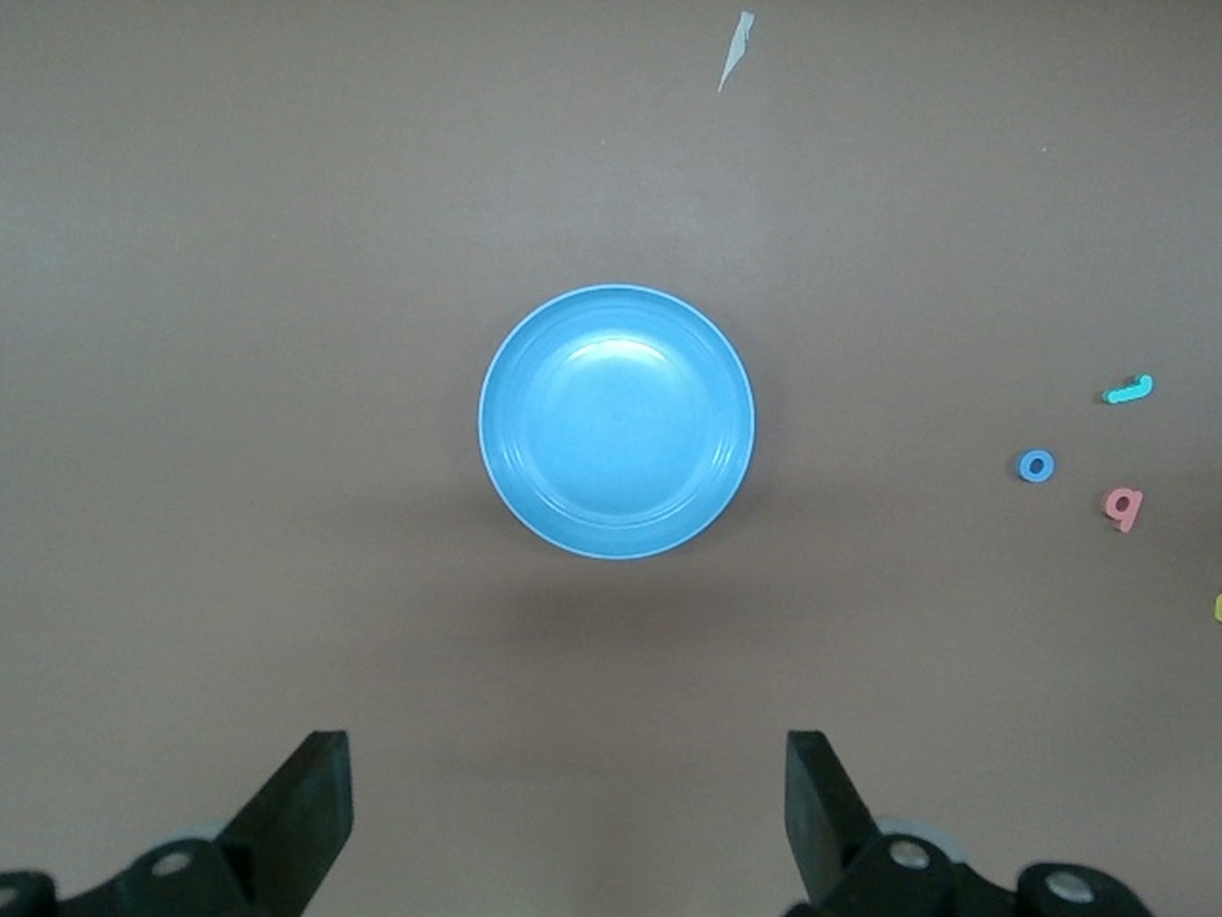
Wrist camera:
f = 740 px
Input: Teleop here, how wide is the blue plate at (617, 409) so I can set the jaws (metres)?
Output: 0.197
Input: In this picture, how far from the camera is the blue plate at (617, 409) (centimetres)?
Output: 54.6
